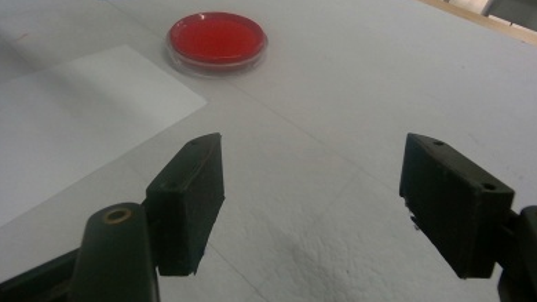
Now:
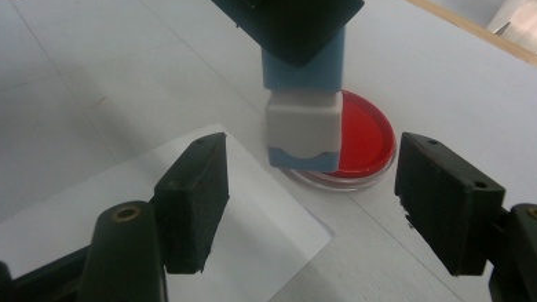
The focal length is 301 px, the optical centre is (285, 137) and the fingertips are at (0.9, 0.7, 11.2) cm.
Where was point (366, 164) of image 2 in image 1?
[239, 53]
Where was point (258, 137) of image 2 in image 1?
[157, 51]
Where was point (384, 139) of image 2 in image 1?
[258, 38]
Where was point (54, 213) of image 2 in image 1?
out of view
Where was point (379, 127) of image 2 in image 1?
[250, 29]
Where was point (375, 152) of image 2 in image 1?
[248, 46]
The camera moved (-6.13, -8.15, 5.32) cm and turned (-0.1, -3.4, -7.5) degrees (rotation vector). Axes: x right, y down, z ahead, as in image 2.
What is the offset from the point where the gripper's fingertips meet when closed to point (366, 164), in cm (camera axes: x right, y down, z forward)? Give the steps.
Same point in image 1: (239, 53)
Lens distortion: small
With the camera's turn undone = (239, 53) rotated by (0.1, 3.4, 7.5) degrees = (268, 49)
Parallax in y = 49 − 164 = -115 px
Pixels from centre = 49 − 137 = -88 px
Depth = (focal length × move down − pixels from centre × move ahead) ÷ parallax = (301 × (-8.15) − (-88) × 5.32) ÷ (-115) = (-2453.15 − (-468.16)) ÷ (-115) = -1984.99 ÷ (-115) = 17.3 cm
Right of the camera = (x − centre x) × depth ÷ focal length = (366 − 285) × 17.3 ÷ 301 = 4.7 cm
Down from the camera = (y − centre y) × depth ÷ focal length = (164 − 137) × 17.3 ÷ 301 = 1.6 cm
Offset = (right, down, depth) − fingertips = (4.7, 1.6, 17.3) − (0.9, 0.7, 11.2) = (3.8, 0.9, 6.1) cm
Between the fingers? no
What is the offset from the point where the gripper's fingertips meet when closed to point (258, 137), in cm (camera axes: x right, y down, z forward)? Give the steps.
Same point in image 1: (157, 51)
Lens distortion: small
With the camera's turn undone = (157, 51) rotated by (0.1, 3.4, 7.5) degrees = (189, 38)
Parallax in y = 38 − 137 = -99 px
Pixels from centre = 38 − 137 = -99 px
Depth = (focal length × move down − pixels from centre × move ahead) ÷ parallax = (301 × (-8.15) − (-99) × 5.32) ÷ (-99) = (-2453.15 − (-526.68)) ÷ (-99) = -1926.47 ÷ (-99) = 19.5 cm
Right of the camera = (x − centre x) × depth ÷ focal length = (258 − 285) × 19.5 ÷ 301 = -1.7 cm
Down from the camera = (y − centre y) × depth ÷ focal length = (137 − 137) × 19.5 ÷ 301 = 0.0 cm
Offset = (right, down, depth) − fingertips = (-1.7, 0.0, 19.5) − (0.9, 0.7, 11.2) = (-2.6, -0.7, 8.3) cm
Between the fingers? no
